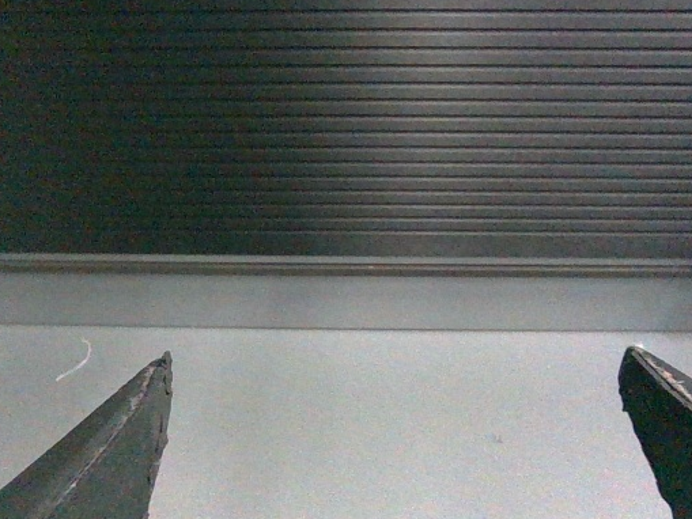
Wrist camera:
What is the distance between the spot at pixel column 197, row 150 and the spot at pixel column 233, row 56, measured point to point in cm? 14.4
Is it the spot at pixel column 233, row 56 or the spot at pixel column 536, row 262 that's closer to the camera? spot at pixel column 233, row 56
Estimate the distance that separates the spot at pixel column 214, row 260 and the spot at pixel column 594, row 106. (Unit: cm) 60.0
